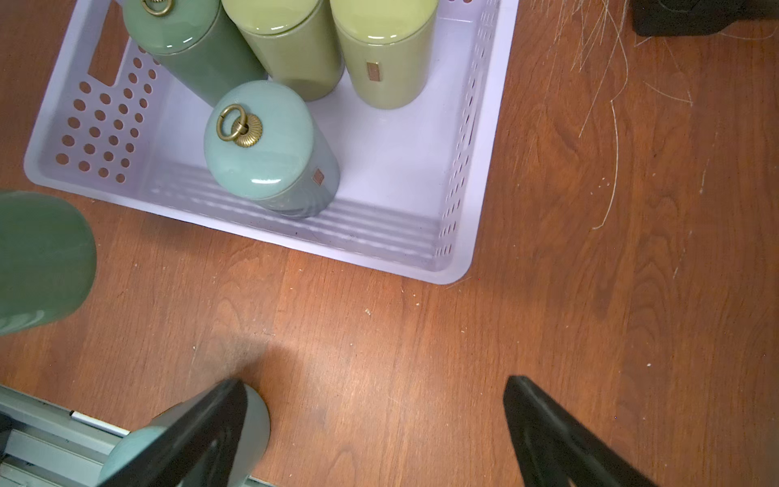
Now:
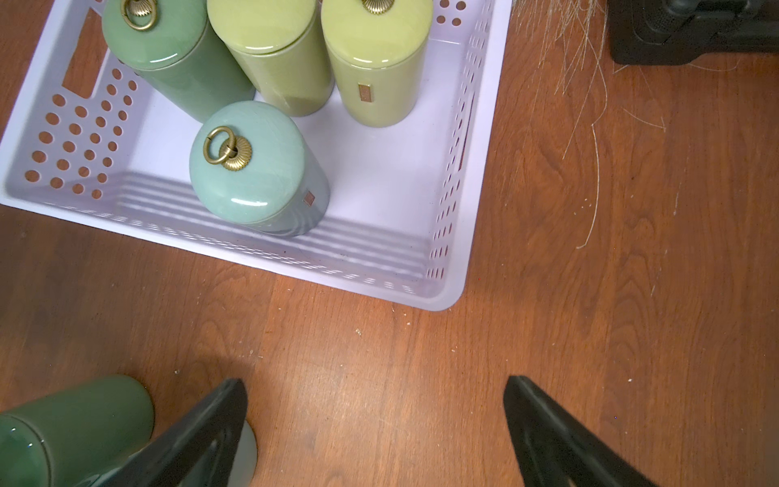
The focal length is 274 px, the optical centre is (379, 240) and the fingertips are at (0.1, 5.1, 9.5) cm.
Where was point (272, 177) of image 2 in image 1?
[282, 154]
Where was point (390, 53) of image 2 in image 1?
[398, 28]
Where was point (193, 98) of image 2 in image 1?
[209, 84]
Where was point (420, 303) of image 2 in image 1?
[429, 277]
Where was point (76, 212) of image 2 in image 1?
[104, 192]
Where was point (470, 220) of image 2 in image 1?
[478, 196]
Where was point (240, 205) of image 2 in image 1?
[252, 182]
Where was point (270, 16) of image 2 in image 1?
out of view
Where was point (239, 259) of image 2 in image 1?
[253, 234]
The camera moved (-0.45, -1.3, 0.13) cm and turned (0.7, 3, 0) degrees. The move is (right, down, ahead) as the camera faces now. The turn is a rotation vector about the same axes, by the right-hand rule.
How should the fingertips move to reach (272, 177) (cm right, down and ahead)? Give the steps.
In image 1: (282, 154)
Lens distortion: small, but non-square pixels can throw off triangulation
Depth by eye ≈ 17.4 cm
Right of the camera ≈ -6.8 cm
Down from the camera ≈ -3.7 cm
Offset = (right, down, depth) - fingertips = (-6.8, -3.7, 17.4) - (0.1, 5.1, 9.5) = (-6.9, -8.8, 7.9) cm
Is that point where the fingertips would close? no
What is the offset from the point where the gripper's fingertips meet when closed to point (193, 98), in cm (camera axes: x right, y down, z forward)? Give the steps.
In image 1: (209, 84)
Lens distortion: small, but non-square pixels can throw off triangulation
Depth by eye ≈ 23.4 cm
Right of the camera ≈ -15.9 cm
Down from the camera ≈ -11.3 cm
Offset = (right, down, depth) - fingertips = (-15.9, -11.3, 23.4) - (0.1, 5.1, 9.5) = (-16.0, -16.4, 13.9) cm
Is that point where the fingertips would close? no
